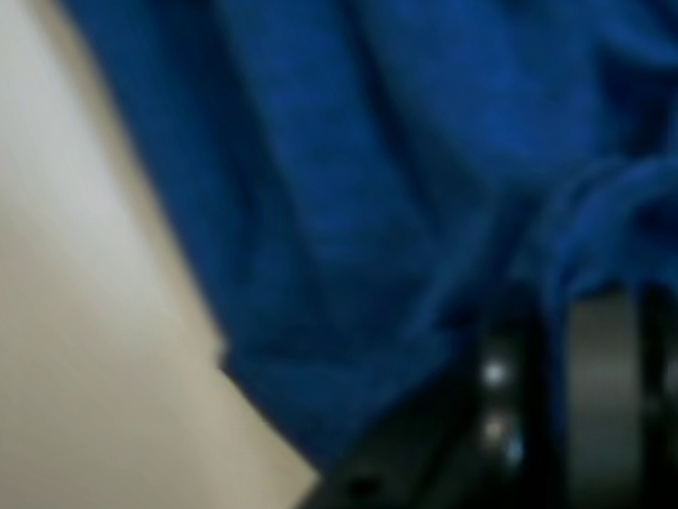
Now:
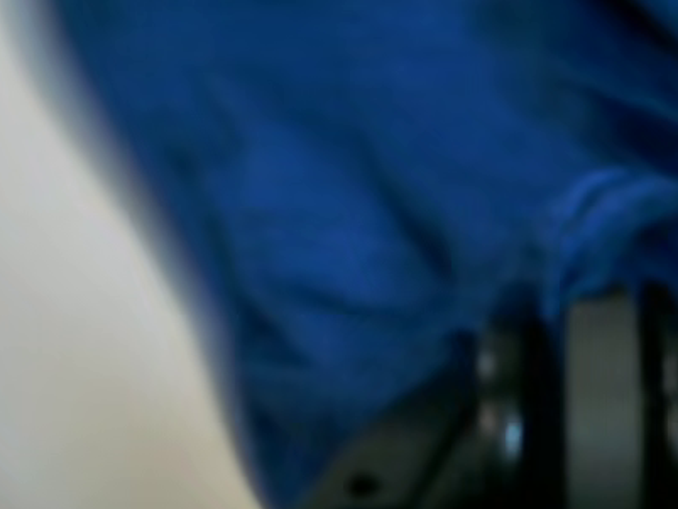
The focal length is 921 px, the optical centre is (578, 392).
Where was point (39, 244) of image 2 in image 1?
out of view
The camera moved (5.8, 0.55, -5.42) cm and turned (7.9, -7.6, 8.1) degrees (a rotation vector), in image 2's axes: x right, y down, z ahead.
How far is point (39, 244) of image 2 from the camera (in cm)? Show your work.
Match in image 1: out of view, so can't triangulate
Depth by eye ≈ 29.9 cm
